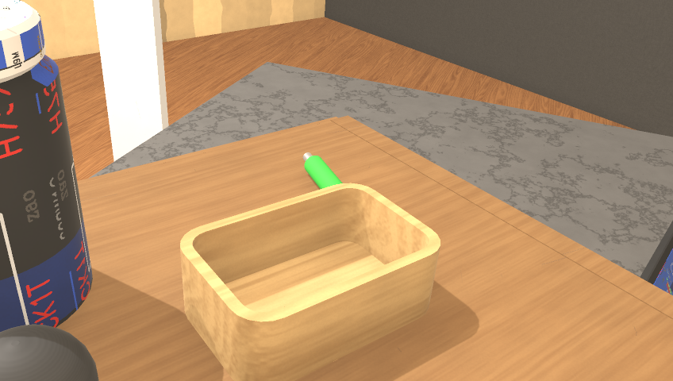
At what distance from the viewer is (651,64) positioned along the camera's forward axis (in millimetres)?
2686

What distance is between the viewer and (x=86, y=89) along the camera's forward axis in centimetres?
279.2

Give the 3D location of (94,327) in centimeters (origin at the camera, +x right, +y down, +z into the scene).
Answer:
(-9.4, 5.3, 23.7)

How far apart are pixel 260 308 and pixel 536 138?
1.00 meters

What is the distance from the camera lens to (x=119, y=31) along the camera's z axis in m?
1.67

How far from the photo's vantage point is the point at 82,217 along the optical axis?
237 millimetres

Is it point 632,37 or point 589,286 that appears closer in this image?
point 589,286

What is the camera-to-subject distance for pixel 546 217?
90.2 centimetres

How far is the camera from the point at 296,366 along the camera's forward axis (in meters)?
0.22

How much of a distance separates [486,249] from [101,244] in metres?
0.18

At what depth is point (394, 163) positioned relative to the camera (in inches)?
14.76

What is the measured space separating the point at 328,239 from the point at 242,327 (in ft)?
0.30

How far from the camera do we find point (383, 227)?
0.27m

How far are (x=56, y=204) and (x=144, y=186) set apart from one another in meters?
0.12

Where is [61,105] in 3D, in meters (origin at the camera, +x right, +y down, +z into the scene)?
(-0.095, -0.029, 0.210)

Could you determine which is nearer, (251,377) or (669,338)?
(251,377)

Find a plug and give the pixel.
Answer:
[320,171]
